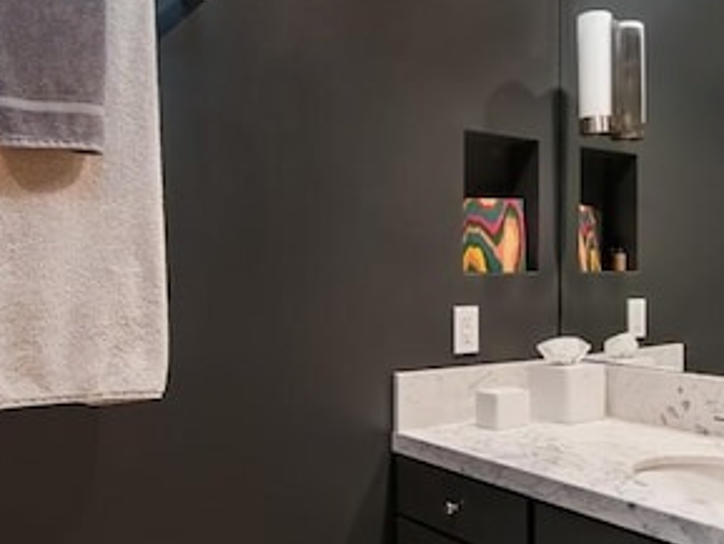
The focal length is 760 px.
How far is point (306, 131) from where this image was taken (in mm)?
1777

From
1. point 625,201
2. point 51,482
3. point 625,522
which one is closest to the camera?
point 625,522

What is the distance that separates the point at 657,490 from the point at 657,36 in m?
1.30

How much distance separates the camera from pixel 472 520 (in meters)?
1.60

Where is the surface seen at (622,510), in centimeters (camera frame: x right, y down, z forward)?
(45, 41, 123)

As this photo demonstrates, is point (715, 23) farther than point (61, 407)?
Yes

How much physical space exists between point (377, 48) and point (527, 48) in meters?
0.51

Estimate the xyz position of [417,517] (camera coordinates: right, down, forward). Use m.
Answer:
(0.14, 0.59, 1.79)

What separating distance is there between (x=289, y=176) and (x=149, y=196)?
0.35m

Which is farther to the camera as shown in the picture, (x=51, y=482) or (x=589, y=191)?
(x=589, y=191)

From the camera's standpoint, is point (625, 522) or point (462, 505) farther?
point (462, 505)

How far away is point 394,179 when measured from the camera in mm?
1890

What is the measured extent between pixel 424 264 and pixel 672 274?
2.27 feet

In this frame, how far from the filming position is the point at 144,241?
4.94 ft

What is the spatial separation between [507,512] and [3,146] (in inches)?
44.7

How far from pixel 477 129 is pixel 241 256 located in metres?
0.75

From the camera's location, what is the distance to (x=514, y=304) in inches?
81.8

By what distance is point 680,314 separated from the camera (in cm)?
193

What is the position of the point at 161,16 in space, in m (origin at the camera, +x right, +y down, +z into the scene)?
(-0.39, -0.52, 1.63)

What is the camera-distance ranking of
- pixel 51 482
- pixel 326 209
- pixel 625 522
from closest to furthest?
1. pixel 625 522
2. pixel 51 482
3. pixel 326 209

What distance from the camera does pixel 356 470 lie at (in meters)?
1.84

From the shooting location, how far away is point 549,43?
2.18 metres

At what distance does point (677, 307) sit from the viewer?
6.37ft
